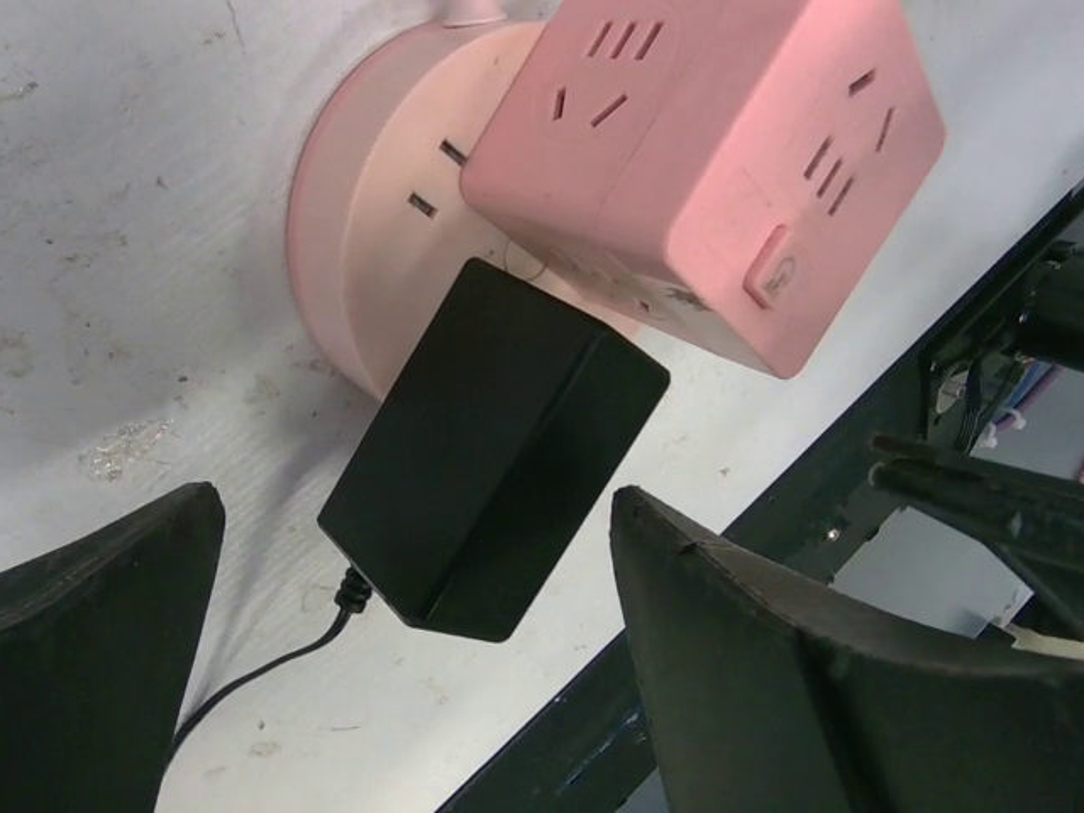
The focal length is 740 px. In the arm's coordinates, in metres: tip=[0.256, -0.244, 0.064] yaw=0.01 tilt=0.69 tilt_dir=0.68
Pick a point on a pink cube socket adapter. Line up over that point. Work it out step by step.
Pink cube socket adapter: pixel (708, 151)
Going straight down, the gripper lands at: (412, 498)
Gap right in the picture ≈ 0.036 m
Gap up in the picture ≈ 0.068 m
Picture right, in the arm's axes = (cos(yaw), sin(yaw)) = (cos(0.01), sin(0.01)) = (1.000, 0.010)
Picture up, in the arm's axes = (-sin(yaw), cos(yaw)) = (-0.010, 1.000)
Move = gap right × picture right + gap up × picture up = 0.036 × (1.000, 0.010) + 0.068 × (-0.010, 1.000) = (0.035, 0.068) m
Target = tip + move = (0.256, -0.244) + (0.035, 0.068) = (0.291, -0.176) m
Distance to move = √(0.035² + 0.068²) = 0.076 m
Already lined up (within 0.02 m)? 0.076 ≥ 0.02, so no
